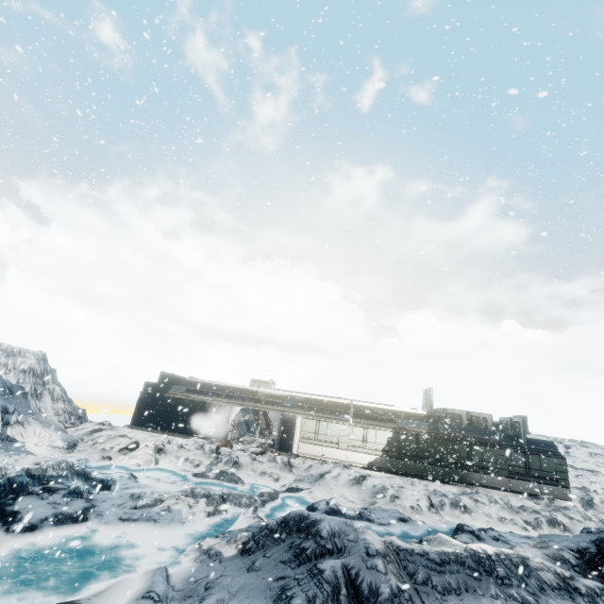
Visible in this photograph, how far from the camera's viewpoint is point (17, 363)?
845 inches

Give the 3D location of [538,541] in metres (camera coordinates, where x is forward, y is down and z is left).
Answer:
(10.15, 8.04, -7.94)

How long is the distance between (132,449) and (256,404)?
9159 millimetres

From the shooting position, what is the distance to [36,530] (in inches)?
336

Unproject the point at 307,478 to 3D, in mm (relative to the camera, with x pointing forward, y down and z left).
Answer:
(18547, 10809, -319)

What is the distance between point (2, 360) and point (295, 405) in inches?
927

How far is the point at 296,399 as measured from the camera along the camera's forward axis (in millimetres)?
26453

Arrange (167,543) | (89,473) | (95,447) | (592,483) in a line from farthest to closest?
1. (592,483)
2. (95,447)
3. (89,473)
4. (167,543)

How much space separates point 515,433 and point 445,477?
258 inches

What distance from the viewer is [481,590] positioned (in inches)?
271

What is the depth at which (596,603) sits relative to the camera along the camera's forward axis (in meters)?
7.42

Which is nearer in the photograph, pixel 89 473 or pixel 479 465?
pixel 89 473

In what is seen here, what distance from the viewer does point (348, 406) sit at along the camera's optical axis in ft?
84.5

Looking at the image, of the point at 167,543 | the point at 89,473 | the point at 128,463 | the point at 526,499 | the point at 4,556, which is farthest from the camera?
the point at 526,499

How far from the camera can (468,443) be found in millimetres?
21359

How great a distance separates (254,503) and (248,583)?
6.80 meters

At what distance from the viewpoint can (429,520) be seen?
49.0 feet

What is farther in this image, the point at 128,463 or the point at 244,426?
the point at 244,426

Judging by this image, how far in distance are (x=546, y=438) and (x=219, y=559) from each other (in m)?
53.4

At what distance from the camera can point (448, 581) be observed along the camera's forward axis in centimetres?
696

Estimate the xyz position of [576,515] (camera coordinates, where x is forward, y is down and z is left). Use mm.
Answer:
(16797, 11889, -15248)

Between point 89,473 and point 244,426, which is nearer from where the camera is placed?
point 89,473

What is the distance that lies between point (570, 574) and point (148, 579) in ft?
35.6
